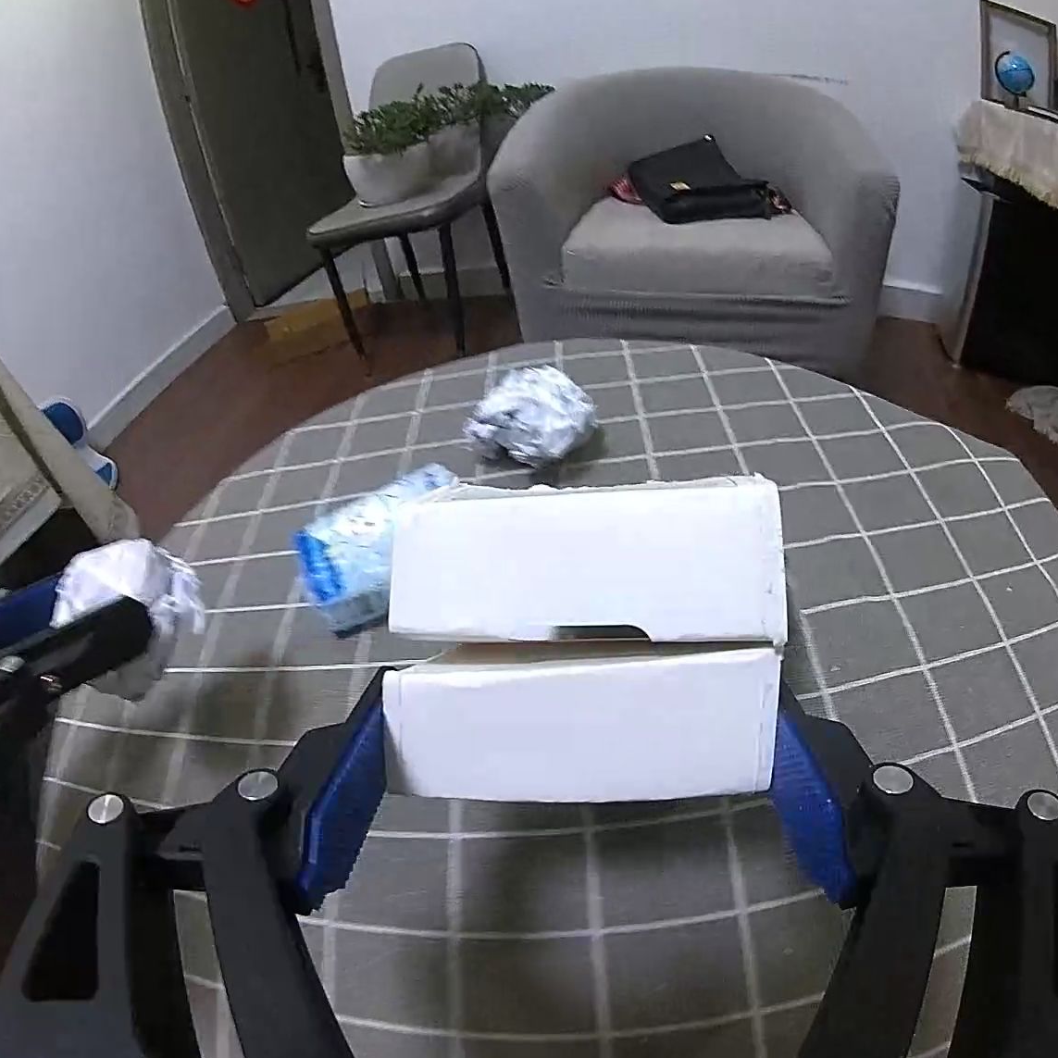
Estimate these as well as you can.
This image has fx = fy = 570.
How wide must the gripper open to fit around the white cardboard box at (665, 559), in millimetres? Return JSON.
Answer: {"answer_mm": 27}
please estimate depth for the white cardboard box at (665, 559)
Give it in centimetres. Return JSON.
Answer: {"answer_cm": 10.0}
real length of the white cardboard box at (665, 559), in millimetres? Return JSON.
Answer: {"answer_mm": 73}
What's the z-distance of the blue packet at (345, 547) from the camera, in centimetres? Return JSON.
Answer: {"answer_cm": 21.8}
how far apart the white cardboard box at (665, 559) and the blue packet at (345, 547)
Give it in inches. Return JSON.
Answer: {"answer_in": 6.3}
